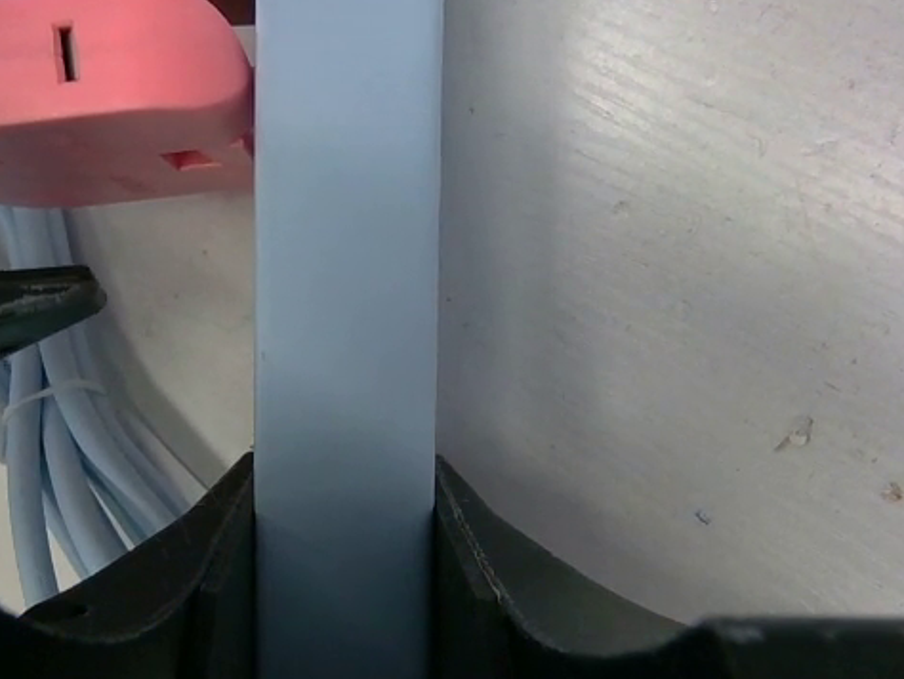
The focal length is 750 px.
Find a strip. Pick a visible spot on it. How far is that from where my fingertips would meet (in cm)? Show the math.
Where the fingertips would meet: pixel (347, 472), depth: about 14.9 cm
Strip: pixel (348, 254), depth: about 10.7 cm
Forward = object depth - fingertip depth = 10.7 - 14.9 = -4.2 cm
Right of the fingertips: about 0.0 cm
Down from the fingertips: about -3.6 cm
Distance = sqrt(forward^2 + right^2 + down^2) = sqrt((-4.2)^2 + 0.0^2 + (-3.6)^2) = 5.5 cm
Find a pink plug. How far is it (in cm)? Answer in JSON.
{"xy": [42, 94], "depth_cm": 9.7}
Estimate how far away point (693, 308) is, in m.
0.125
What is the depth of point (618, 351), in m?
0.132
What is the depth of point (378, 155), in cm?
10.6
